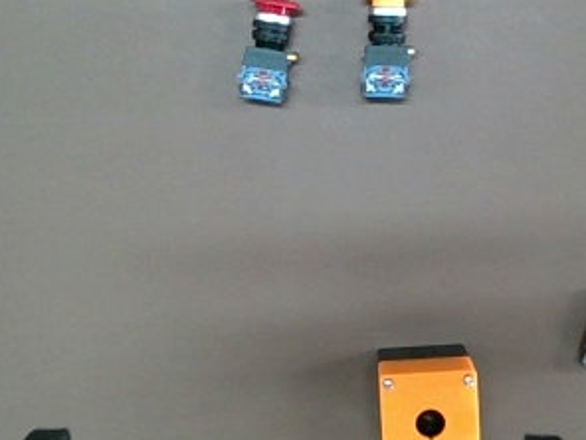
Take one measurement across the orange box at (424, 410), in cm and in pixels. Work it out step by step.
Actual size ≈ 7.2 cm
Edge pixels: (381, 412), (478, 408)
Size in the image = √((478 - 381)² + (412 - 408)²) = 97 px
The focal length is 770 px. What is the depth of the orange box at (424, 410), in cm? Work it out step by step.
Distance = focal length × actual size / size in the image = 770 × 7.2 / 97 = 57.2 cm
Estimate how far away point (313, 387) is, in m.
0.626
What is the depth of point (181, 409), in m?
0.628
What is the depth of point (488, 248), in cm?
61.3
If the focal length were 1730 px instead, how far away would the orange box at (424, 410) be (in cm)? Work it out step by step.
Distance = focal length × actual size / size in the image = 1730 × 7.2 / 97 = 128.4 cm
